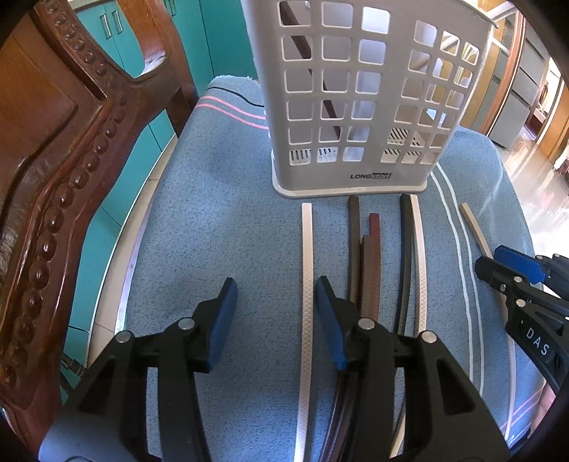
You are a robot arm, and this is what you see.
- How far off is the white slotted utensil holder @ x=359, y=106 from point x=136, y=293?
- 0.163 metres
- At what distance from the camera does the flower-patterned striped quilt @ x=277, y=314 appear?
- Not in this picture
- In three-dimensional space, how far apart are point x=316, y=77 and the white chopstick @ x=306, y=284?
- 0.109 metres
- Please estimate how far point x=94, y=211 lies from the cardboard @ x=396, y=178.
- No cardboard visible
